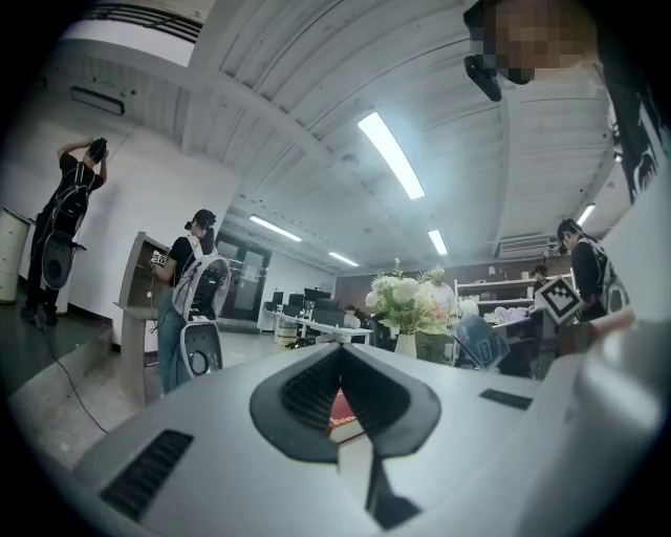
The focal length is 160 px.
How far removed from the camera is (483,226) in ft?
8.449

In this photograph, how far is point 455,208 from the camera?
7.767 ft

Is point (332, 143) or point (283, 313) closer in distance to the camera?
point (332, 143)

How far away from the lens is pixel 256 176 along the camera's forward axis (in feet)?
7.399

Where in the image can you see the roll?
(482,342)

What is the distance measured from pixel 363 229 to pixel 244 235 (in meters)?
3.222

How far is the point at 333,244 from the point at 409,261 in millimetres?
2554

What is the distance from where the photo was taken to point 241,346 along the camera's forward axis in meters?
2.749

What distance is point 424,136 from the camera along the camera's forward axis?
1374 mm

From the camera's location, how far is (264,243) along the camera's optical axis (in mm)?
4444

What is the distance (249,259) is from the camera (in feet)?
14.771

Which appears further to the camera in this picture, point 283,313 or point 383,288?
point 283,313

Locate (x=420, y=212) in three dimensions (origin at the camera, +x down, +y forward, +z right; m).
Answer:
(-1.045, 2.695, 1.557)

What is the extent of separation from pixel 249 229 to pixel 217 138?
2.662 meters

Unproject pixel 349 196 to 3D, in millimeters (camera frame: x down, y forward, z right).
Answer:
(-1239, 2611, 202)

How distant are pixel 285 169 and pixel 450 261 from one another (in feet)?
15.056

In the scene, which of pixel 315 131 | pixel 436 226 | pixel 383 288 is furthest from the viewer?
pixel 436 226

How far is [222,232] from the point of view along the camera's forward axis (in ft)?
12.725
